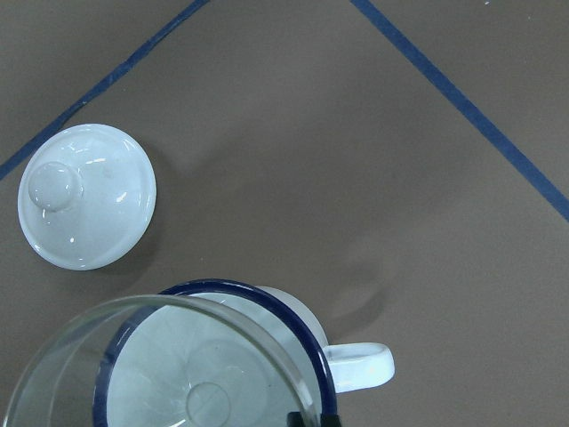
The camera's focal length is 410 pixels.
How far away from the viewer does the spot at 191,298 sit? 7.3 inches
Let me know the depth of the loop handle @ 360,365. 8.0 inches
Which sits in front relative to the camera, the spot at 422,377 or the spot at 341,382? The spot at 341,382
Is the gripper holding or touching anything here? A clear, round-rimmed object is close to the camera and may be held by the gripper, but the grip itself can't be clearly seen.
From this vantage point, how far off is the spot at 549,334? 9.8 inches
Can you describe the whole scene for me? A white mug with a dark blue rim sits on a brownish-grey surface, seen from above, with a round white lid lying nearby. A clear, curved, see-through object is in front of part of the mug. Two dark blue lines run diagonally across the surface.
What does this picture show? It shows a top-down view of a white mug with a blue rim, a white knobbed lid and a transparent curved object over a plain surface marked with blue lines.
